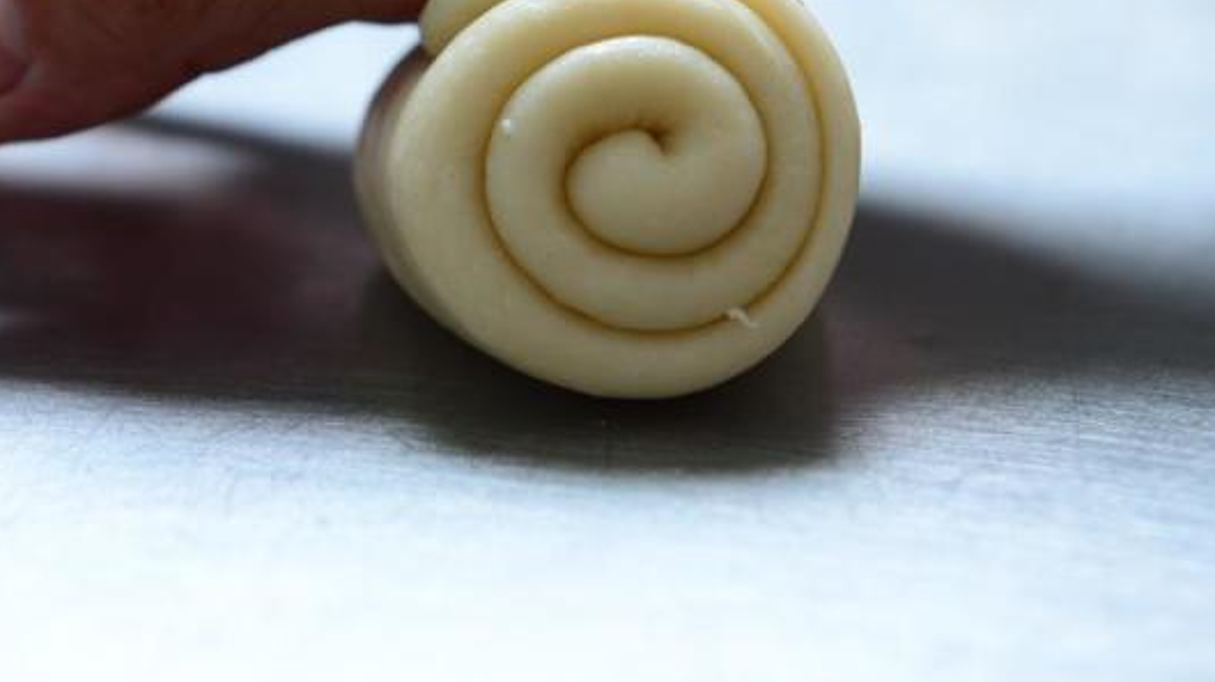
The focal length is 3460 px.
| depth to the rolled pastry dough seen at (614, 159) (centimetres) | 39.1 |
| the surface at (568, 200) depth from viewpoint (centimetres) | 39.5 |
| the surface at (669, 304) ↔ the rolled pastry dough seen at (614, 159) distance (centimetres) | 1.8 |
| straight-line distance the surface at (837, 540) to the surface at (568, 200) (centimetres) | 5.0 |
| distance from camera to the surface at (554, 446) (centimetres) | 39.6 |
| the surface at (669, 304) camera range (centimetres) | 39.5 |
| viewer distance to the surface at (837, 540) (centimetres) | 37.4 |
